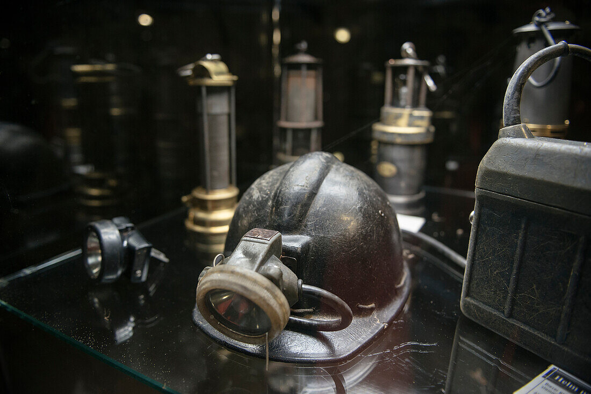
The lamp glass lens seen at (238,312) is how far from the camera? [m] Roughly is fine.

Estimated at 0.47 meters.

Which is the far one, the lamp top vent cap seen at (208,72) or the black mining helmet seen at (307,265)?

the lamp top vent cap

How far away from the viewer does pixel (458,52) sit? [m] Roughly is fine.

Around 0.86 meters.

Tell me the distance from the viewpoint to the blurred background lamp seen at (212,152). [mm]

I'd say 763 millimeters.

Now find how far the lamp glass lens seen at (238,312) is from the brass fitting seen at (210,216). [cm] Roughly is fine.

Estimated: 32 centimeters.

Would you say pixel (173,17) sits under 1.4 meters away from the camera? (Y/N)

Y.

